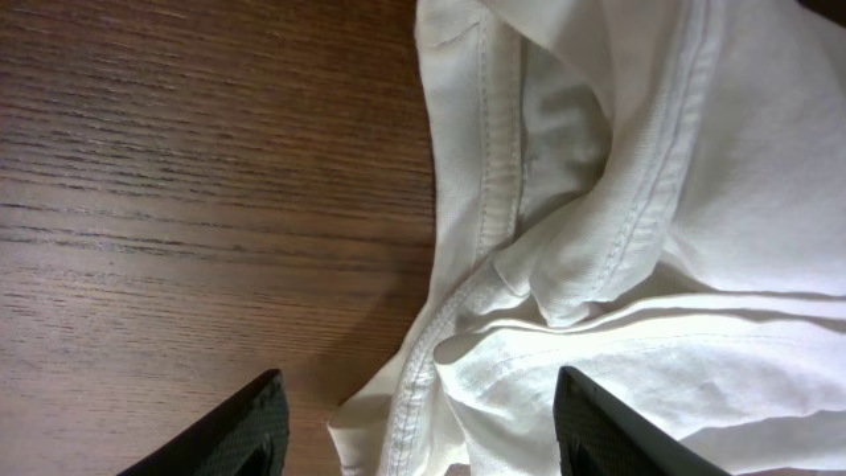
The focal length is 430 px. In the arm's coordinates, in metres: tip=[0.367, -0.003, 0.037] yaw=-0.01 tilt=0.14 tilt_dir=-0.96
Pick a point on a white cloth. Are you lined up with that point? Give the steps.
White cloth: at (639, 118)
Where the gripper would land: (411, 267)
Error right in the image ≈ 0.041 m
Error up in the image ≈ 0.056 m
Image right, in the arm's axes = (cos(yaw), sin(yaw)) = (cos(-0.01), sin(-0.01)) = (1.000, -0.010)
Image up, in the arm's axes = (-sin(yaw), cos(yaw)) = (0.010, 1.000)
Move = error right × image right + error up × image up = 0.041 × (1.000, -0.010) + 0.056 × (0.010, 1.000) = (0.042, 0.056) m
New position = tip + move = (0.367, -0.003) + (0.042, 0.056) = (0.409, 0.053) m
Distance to move = √(0.042² + 0.056²) = 0.070 m
Lined up (within 0.02 m)? 0.070 ≥ 0.02, so no
